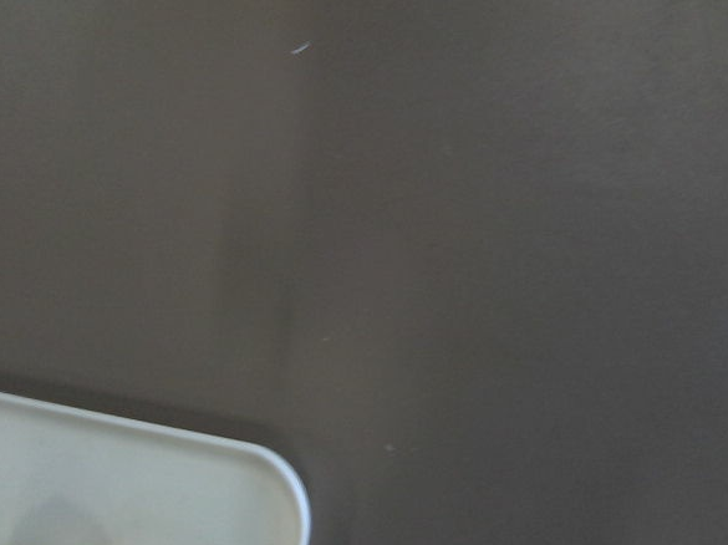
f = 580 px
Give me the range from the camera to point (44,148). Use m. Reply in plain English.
In camera coordinates, point (44,148) has a depth of 0.314 m.
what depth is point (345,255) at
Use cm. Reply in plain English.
The camera is separated from point (345,255) by 26.9 cm.
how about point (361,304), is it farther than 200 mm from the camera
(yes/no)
yes
